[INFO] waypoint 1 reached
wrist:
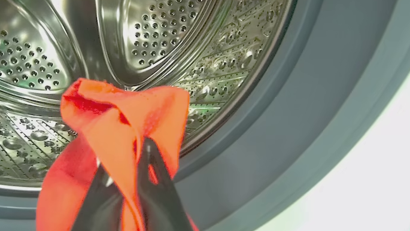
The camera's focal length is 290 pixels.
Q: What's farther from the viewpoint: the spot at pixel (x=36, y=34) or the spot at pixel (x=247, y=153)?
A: spot at pixel (x=36, y=34)
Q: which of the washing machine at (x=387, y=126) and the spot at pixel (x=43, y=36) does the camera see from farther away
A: spot at pixel (x=43, y=36)
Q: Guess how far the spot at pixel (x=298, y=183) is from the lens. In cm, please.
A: 15.8
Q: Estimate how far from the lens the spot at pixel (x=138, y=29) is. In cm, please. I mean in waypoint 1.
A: 43.3
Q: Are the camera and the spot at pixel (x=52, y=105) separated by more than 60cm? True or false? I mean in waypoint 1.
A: False.
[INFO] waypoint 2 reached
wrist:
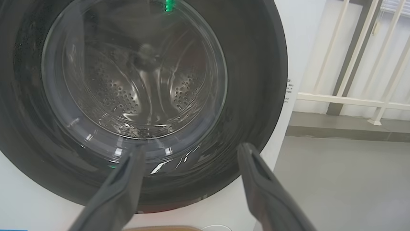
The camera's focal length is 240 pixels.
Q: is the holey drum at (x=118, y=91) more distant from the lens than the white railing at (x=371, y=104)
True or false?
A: False.
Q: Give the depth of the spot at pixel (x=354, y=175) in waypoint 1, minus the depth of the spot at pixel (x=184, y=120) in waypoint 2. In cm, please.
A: -28.1
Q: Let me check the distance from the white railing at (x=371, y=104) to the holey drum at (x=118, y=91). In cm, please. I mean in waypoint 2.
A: 171.9
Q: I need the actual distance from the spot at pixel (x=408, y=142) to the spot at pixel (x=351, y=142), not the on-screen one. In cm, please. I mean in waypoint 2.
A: 44.2
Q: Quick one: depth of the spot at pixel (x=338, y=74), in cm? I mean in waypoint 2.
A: 150.3
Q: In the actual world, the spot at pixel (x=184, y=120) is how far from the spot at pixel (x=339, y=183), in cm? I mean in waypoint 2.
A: 86.2
